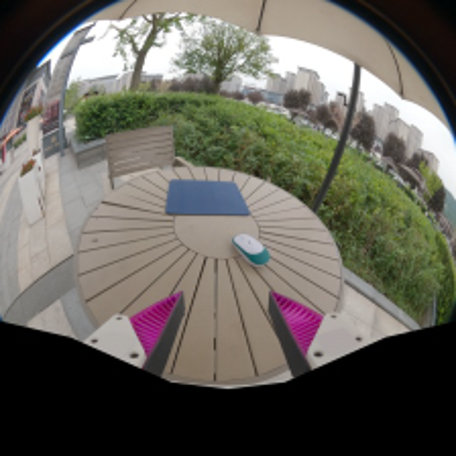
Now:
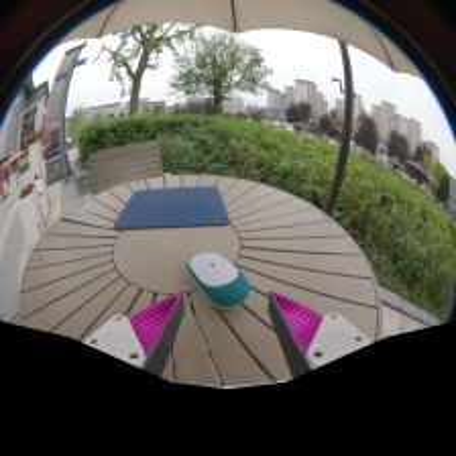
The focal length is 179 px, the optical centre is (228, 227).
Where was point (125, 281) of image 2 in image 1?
[193, 253]
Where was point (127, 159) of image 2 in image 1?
[142, 142]
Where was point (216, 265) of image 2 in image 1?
[251, 242]
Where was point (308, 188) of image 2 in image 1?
[300, 181]
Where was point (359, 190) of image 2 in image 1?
[346, 188]
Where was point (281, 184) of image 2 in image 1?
[277, 173]
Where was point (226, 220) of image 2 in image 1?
[248, 212]
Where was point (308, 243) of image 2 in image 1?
[300, 232]
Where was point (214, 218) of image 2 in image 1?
[240, 210]
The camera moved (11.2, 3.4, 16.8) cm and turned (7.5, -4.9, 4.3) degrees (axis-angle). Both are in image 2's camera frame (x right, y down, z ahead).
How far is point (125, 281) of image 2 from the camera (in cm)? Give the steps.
In image 1: (193, 253)
Lens distortion: too large to triangulate
Depth ≈ 21.9 cm
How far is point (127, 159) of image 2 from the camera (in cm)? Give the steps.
In image 1: (142, 142)
Lens distortion: too large to triangulate
Depth ≈ 88.3 cm
